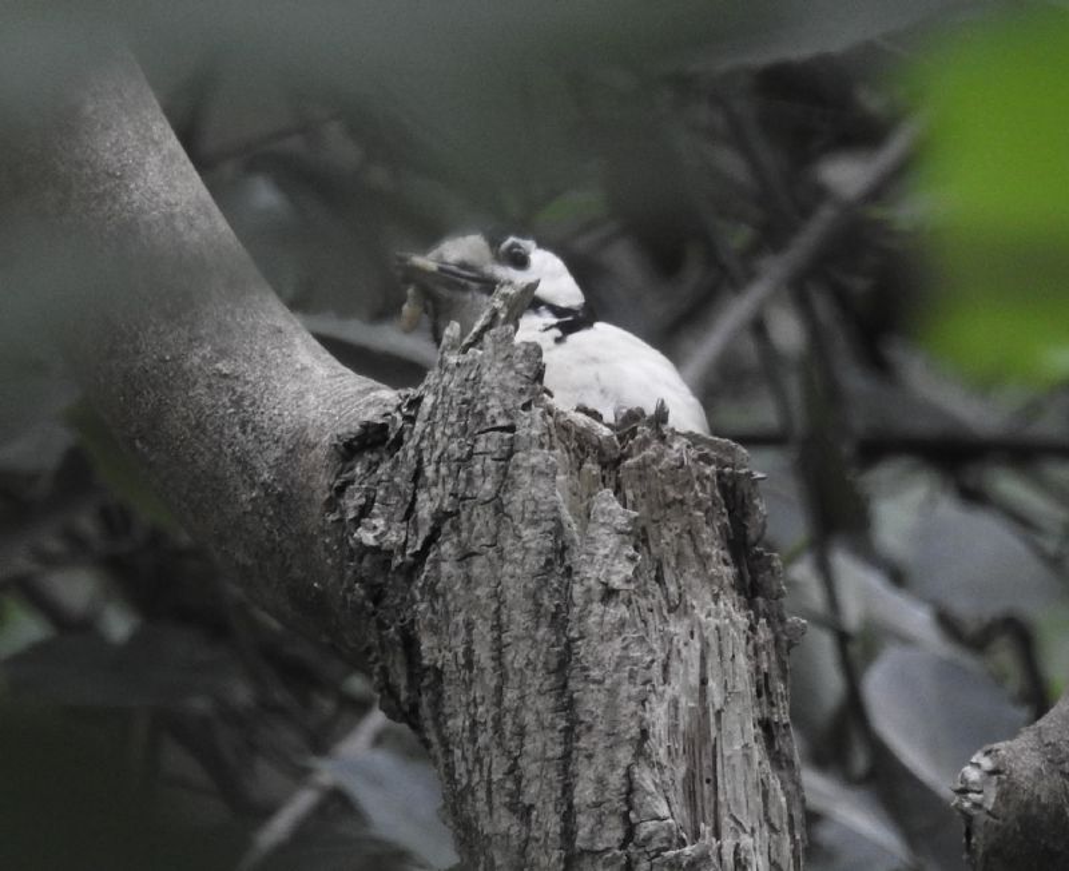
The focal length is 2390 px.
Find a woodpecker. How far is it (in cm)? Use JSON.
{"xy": [548, 325], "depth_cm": 70.4}
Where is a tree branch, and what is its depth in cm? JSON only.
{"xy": [795, 257], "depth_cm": 86.7}
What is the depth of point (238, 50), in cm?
29.3
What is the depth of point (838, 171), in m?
1.021
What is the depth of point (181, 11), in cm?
29.2
